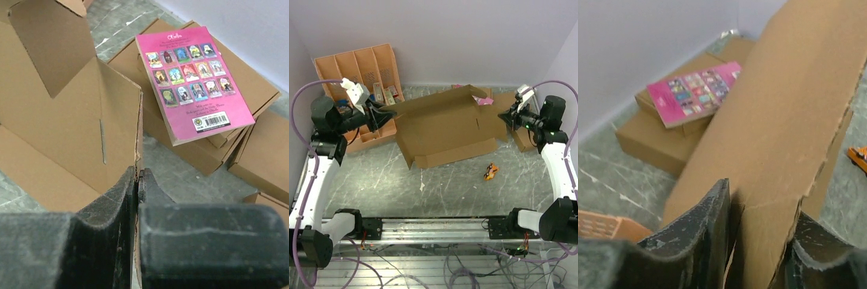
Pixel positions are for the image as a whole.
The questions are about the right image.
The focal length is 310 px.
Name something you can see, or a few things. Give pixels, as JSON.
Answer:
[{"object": "cardboard panel", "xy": [814, 92]}]

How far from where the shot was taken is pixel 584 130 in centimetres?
68.5

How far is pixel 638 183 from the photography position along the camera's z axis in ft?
1.92

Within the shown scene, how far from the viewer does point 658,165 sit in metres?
0.60

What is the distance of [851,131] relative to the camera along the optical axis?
0.66 meters

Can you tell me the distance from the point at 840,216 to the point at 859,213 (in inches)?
1.40

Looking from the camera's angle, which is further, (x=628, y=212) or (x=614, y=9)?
(x=614, y=9)

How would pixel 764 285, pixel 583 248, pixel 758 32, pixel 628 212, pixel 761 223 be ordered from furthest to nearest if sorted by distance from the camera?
pixel 758 32, pixel 628 212, pixel 761 223, pixel 764 285, pixel 583 248

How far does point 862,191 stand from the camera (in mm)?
551

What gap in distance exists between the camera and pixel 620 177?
23.48 inches

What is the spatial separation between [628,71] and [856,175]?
543mm

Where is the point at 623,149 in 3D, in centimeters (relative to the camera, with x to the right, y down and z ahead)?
(-19.4, 1.0, 62.7)

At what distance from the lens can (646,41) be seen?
72.4 centimetres

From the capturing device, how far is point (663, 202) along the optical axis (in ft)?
1.82

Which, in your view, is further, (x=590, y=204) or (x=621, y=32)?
(x=621, y=32)

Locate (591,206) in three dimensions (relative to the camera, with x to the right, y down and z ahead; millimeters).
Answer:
(-229, 108, 557)

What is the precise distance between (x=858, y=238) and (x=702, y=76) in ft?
1.38

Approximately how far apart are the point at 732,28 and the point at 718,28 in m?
0.08
